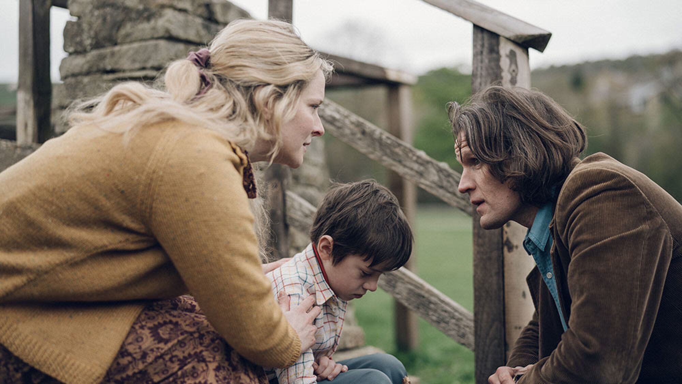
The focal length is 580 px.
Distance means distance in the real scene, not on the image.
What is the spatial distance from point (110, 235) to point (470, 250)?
1565cm

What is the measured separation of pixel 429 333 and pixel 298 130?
17.3ft

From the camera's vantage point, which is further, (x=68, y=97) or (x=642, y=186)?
(x=68, y=97)

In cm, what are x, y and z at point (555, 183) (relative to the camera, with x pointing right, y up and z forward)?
(69, 3, 188)

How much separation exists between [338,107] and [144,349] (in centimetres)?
183

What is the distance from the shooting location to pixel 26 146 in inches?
118

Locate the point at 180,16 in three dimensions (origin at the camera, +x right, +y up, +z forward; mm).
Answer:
(-871, 956, 3172)

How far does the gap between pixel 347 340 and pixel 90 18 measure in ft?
8.08

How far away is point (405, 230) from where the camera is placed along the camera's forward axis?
2096 millimetres

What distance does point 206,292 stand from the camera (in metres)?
1.37

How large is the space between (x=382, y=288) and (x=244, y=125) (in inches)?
59.7

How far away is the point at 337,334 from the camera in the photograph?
2.09m

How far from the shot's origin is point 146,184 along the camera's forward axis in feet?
4.48

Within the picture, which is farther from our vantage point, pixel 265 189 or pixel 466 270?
pixel 466 270

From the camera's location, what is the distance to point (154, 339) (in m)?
1.45

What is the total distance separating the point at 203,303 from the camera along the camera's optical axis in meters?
1.40

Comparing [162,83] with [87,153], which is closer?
[87,153]

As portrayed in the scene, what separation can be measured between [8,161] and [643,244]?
9.37ft

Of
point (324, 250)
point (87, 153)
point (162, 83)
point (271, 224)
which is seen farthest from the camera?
point (271, 224)

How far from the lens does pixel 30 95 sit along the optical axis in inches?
138

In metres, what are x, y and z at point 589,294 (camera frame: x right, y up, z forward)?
(0.66, -0.27, 1.55)

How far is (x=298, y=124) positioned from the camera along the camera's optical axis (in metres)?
1.73

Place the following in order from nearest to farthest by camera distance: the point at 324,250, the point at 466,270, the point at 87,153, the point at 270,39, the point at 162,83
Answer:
the point at 87,153 < the point at 270,39 < the point at 324,250 < the point at 162,83 < the point at 466,270
